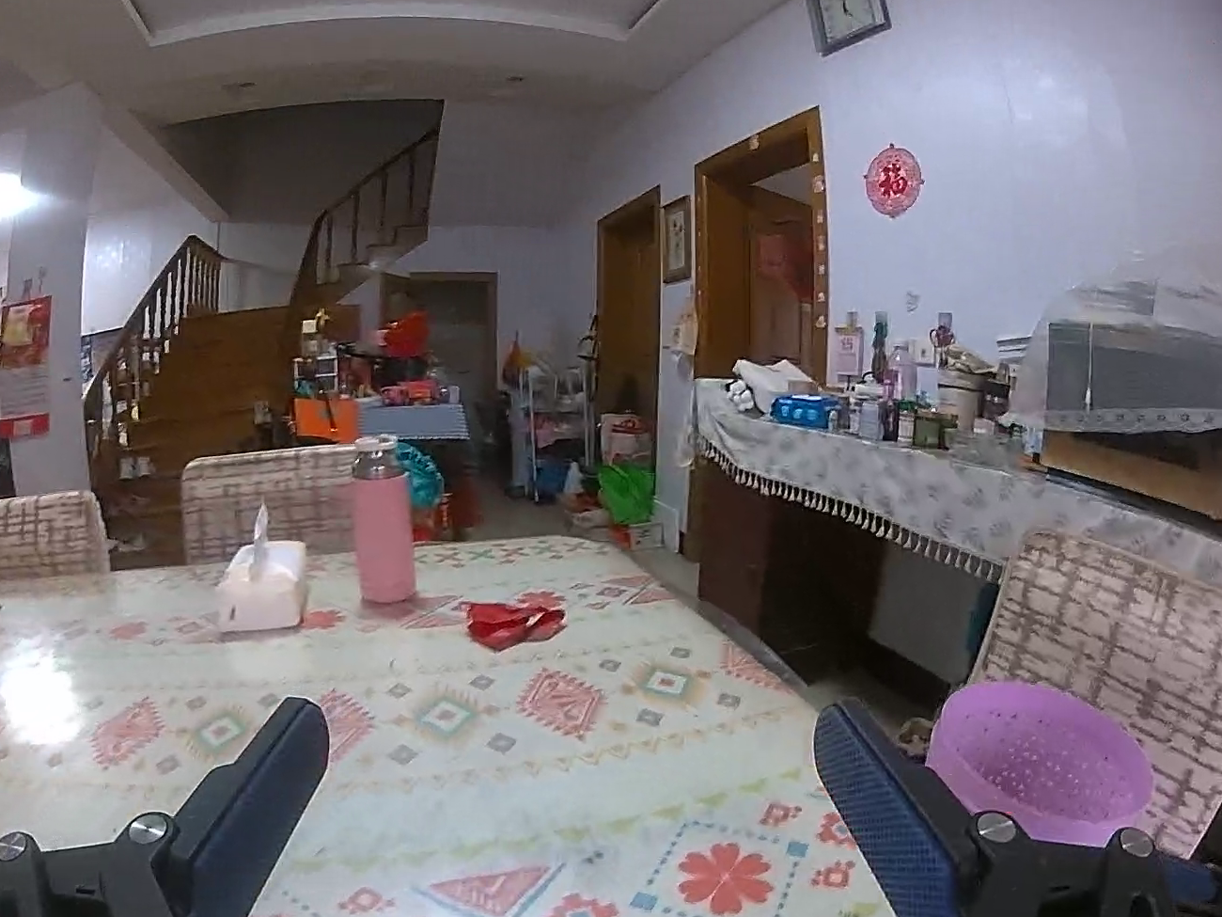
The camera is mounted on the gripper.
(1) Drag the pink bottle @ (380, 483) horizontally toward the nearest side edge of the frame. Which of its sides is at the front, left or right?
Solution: left
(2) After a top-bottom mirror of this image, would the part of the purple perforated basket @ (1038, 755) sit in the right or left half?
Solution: right
